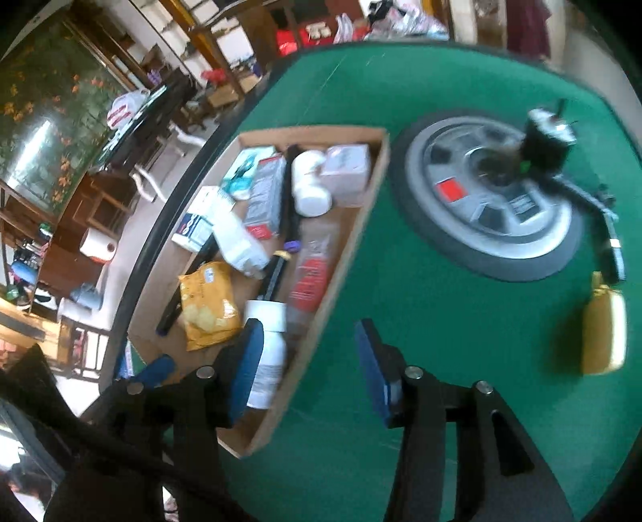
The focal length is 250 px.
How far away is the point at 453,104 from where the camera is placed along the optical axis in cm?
22.9

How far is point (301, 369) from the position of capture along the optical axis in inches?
6.64

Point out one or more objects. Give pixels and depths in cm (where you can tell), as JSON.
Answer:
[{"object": "round grey hub", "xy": [494, 201], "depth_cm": 17.0}, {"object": "black motor", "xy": [546, 141]}, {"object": "white bottle", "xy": [267, 353]}]

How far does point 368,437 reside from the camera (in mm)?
143

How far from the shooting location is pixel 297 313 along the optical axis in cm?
18.6

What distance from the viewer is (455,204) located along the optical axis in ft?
0.61

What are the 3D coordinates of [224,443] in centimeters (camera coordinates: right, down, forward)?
(-5.9, 12.6, 13.3)

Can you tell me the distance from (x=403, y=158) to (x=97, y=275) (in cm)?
286.0

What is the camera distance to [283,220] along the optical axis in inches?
8.78

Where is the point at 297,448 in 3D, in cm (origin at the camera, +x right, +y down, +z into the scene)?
(-0.9, 14.5, 15.5)

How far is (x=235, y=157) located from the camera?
0.29 m

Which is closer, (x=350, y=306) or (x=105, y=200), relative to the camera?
(x=350, y=306)

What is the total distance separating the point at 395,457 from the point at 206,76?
9.457 feet

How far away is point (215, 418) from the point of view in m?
0.06

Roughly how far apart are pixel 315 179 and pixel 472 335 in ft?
0.58

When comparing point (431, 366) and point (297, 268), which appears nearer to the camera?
point (431, 366)

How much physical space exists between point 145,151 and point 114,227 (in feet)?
4.18

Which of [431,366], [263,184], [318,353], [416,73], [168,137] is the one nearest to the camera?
[431,366]
